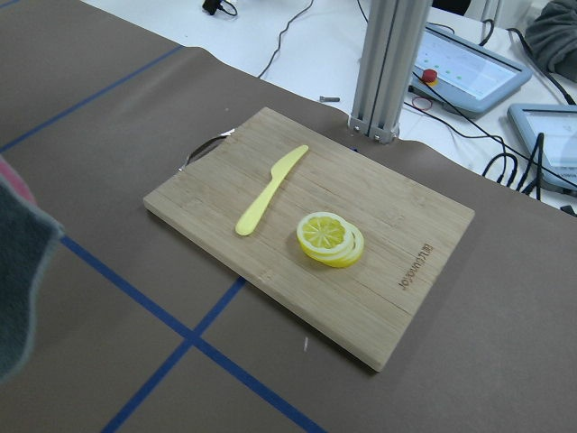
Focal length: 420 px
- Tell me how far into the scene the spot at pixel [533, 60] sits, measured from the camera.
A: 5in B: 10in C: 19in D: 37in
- D
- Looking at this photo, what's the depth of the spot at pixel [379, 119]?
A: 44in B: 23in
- B
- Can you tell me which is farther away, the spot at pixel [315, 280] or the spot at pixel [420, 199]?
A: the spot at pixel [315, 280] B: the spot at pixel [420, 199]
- B
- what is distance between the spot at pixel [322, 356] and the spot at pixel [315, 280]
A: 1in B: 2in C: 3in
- C
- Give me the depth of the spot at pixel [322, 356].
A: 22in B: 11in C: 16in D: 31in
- C
